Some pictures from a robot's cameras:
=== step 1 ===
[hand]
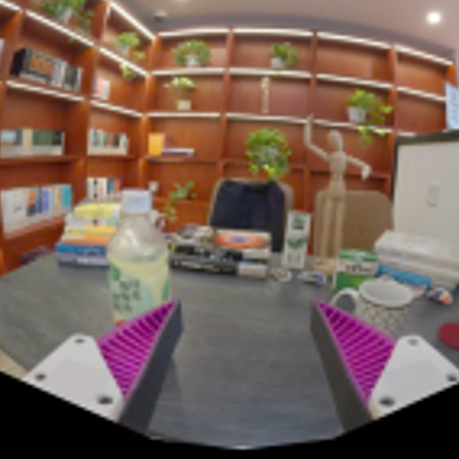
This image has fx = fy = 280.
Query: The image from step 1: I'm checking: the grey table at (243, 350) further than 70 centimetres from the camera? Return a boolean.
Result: False
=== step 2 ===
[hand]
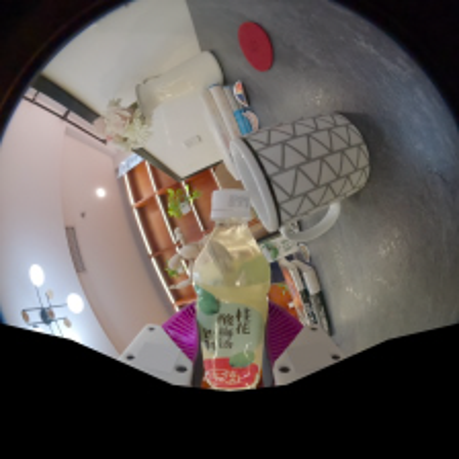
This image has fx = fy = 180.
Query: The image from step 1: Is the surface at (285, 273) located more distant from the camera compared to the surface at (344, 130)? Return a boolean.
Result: False
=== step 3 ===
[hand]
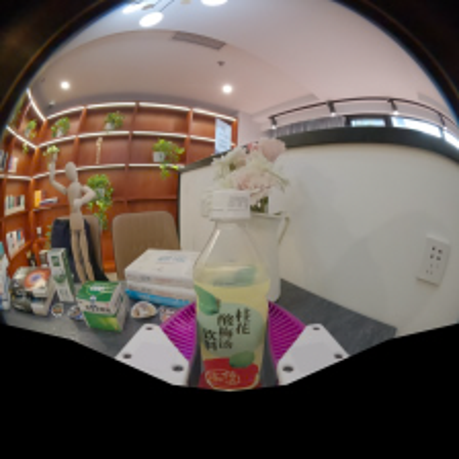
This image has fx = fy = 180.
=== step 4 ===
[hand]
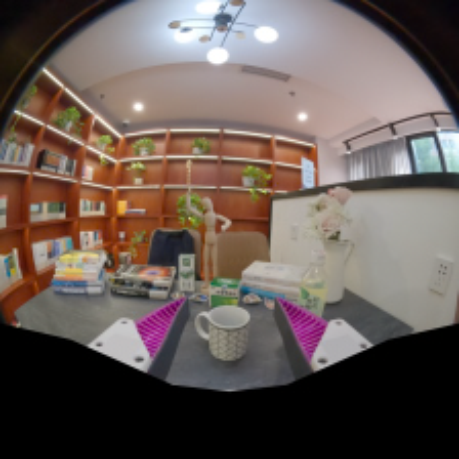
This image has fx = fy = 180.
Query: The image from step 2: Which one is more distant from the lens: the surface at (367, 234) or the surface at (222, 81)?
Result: The surface at (222, 81)
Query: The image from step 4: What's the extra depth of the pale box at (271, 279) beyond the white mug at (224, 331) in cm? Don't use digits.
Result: Twenty-eight centimetres
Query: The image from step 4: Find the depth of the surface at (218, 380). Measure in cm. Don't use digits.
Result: Twenty-two centimetres
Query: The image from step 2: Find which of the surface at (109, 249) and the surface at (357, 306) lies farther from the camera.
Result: The surface at (109, 249)
